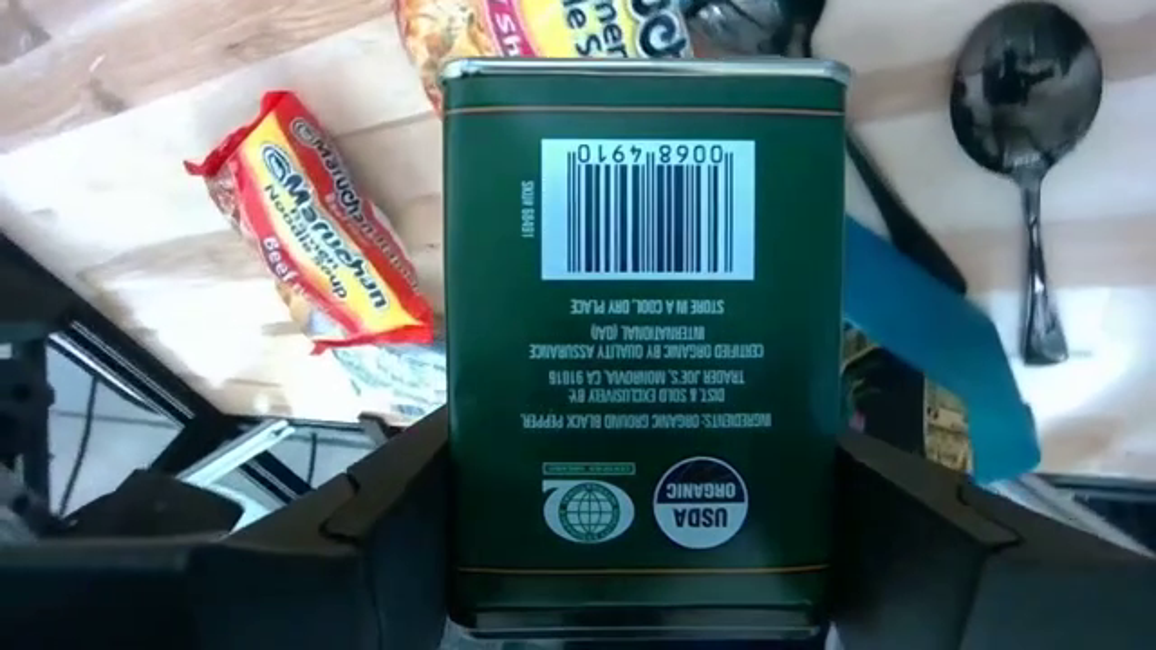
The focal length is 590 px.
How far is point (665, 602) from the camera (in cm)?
8.1
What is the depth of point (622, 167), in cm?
7.8
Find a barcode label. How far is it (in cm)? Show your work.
Position in the image: (647, 199)
Edge pixels: (540, 209), (754, 209)
Apparent size = 754 - 540 = 214 px
True size: about 2.9 cm
Depth = focal length * true size / apparent size = 590 * 2.9 / 214 = 8.0 cm
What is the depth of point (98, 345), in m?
0.596
